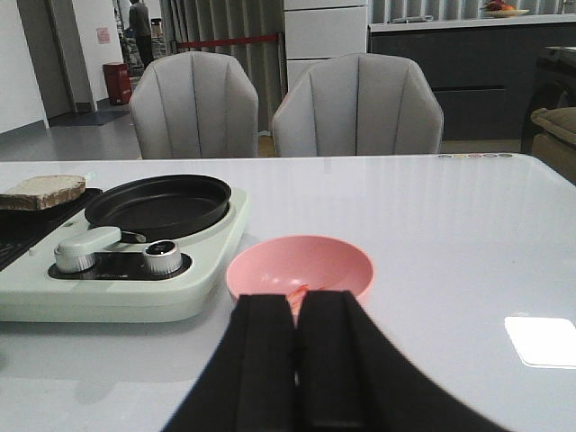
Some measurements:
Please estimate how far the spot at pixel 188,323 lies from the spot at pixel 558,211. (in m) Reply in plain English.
The distance separating the spot at pixel 188,323 and the spot at pixel 558,211 is roughly 0.520 metres.
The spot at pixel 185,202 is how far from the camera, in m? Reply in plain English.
The z-distance from the camera to the spot at pixel 185,202 is 0.571 metres.
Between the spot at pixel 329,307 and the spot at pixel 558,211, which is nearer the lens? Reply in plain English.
Looking at the spot at pixel 558,211 and the spot at pixel 329,307, what sits nearer the lens is the spot at pixel 329,307.
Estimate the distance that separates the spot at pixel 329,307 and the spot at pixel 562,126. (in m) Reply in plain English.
The 3D distance between the spot at pixel 329,307 and the spot at pixel 562,126 comes to 1.594 metres.
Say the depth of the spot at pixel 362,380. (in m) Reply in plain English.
Measured from the camera, the spot at pixel 362,380 is 0.081 metres away.
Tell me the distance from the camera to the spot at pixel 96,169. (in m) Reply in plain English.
The picture puts the spot at pixel 96,169 at a depth of 0.913 metres.
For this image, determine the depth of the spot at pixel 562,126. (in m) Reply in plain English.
Seen from the camera, the spot at pixel 562,126 lies at a depth of 1.417 metres.
